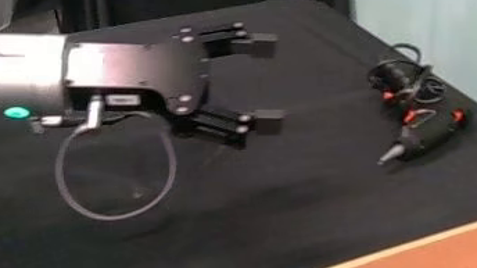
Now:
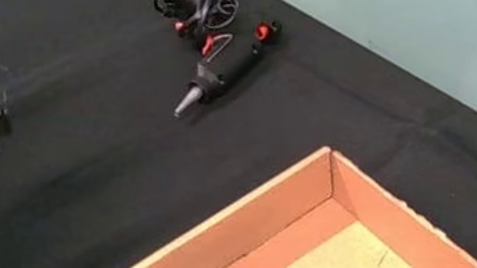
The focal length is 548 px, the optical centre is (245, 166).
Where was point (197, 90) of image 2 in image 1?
[400, 148]
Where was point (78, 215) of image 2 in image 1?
[292, 220]
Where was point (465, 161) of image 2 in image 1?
out of view
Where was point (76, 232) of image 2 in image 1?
[292, 232]
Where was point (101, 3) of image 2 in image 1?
[308, 69]
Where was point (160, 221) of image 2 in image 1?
[364, 239]
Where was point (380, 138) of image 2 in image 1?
out of view
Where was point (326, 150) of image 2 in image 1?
out of view
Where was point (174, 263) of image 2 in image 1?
[395, 264]
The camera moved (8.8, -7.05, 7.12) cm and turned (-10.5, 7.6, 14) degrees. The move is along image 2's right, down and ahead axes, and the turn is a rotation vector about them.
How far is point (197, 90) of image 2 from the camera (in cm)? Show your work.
Match in image 1: (400, 148)
Lens distortion: small
Without the rotation = (400, 148) rotated by (10.5, -7.6, -14) degrees = (307, 20)
Disparity in x = 307 − 197 = 110 px
Pixels from centre = 307 − 245 = 62 px
Depth = (focal length × move right − pixels from centre × move ahead) ÷ disparity = (548 × 8.8 − 62 × 7.12) ÷ 110 = (4822.4 − 441.44) ÷ 110 = 4380.96 ÷ 110 = 39.8 cm
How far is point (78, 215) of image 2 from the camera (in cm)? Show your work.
Match in image 1: (292, 220)
Lens distortion: small
Without the rotation = (292, 220) rotated by (10.5, -7.6, -14) degrees = (219, 116)
Disparity in x = 219 − 78 = 141 px
Pixels from centre = 219 − 245 = -26 px
Depth = (focal length × move right − pixels from centre × move ahead) ÷ disparity = (548 × 8.8 − (-26) × 7.12) ÷ 141 = (4822.4 − (-185.12)) ÷ 141 = 5007.52 ÷ 141 = 35.5 cm
